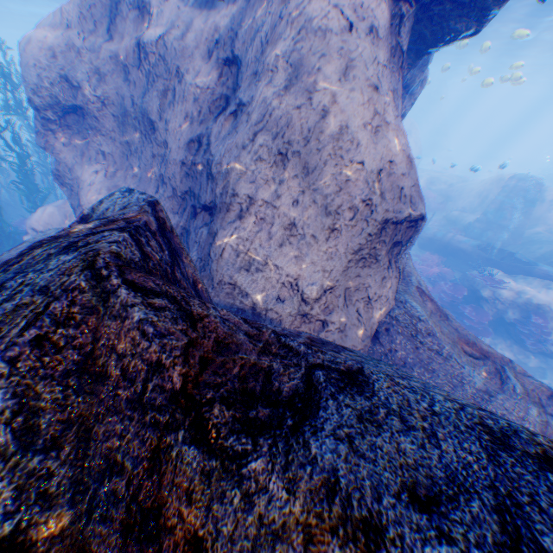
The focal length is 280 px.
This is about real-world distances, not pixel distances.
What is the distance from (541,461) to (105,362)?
2189mm

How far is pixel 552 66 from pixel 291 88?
49.6 m

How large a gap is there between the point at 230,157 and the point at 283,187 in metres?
1.07

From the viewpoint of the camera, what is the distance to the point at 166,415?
1301 millimetres

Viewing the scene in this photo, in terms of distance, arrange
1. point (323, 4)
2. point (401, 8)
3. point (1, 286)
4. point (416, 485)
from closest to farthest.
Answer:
point (416, 485) → point (1, 286) → point (323, 4) → point (401, 8)

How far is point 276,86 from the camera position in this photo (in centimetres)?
439

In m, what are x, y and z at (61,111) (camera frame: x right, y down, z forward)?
(-5.48, -4.22, 7.06)

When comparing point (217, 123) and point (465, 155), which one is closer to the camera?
point (217, 123)

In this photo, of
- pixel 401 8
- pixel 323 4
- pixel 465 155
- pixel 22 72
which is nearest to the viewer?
pixel 323 4

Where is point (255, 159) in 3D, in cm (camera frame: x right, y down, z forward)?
(-34, -188, 443)

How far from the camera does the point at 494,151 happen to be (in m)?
72.3

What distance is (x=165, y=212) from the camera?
10.1ft

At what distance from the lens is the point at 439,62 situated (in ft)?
125

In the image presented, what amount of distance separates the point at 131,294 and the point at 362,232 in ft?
12.7

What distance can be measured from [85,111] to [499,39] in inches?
1367

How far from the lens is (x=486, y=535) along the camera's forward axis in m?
0.99

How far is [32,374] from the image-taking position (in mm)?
1242

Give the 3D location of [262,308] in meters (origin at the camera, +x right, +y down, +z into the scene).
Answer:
(-0.24, 0.54, 4.57)

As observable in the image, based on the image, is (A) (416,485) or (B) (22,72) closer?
(A) (416,485)

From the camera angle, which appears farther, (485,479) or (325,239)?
(325,239)

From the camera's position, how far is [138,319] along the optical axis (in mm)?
1434

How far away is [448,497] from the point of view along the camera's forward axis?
43.9 inches

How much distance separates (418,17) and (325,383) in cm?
671
